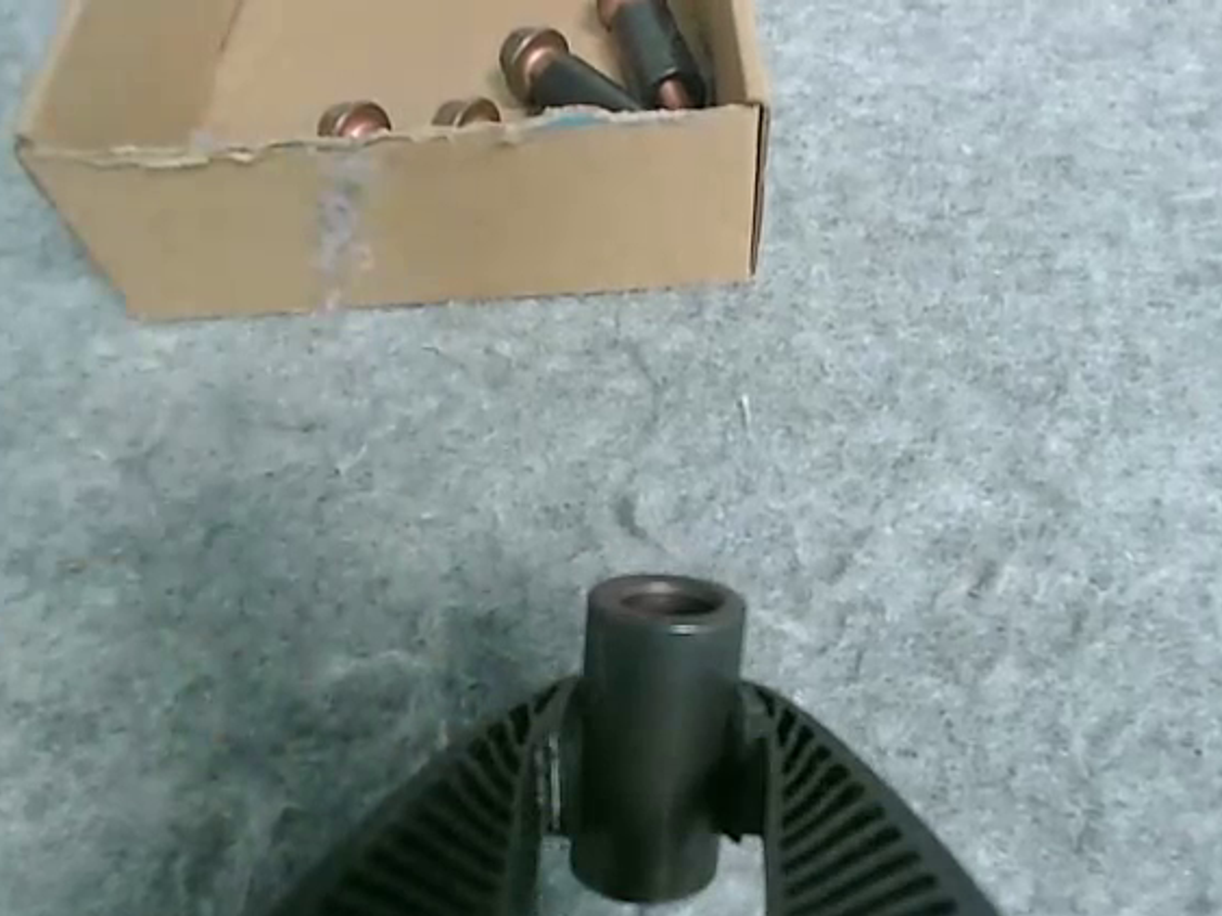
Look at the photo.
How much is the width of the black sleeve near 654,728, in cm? approx. 2.1 centimetres
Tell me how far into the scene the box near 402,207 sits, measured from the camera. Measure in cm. approx. 21.1 centimetres
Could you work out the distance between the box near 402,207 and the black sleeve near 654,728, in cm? approx. 14.8 centimetres
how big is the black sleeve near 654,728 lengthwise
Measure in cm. approx. 3.9 centimetres
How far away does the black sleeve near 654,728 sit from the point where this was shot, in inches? approx. 4.3 inches
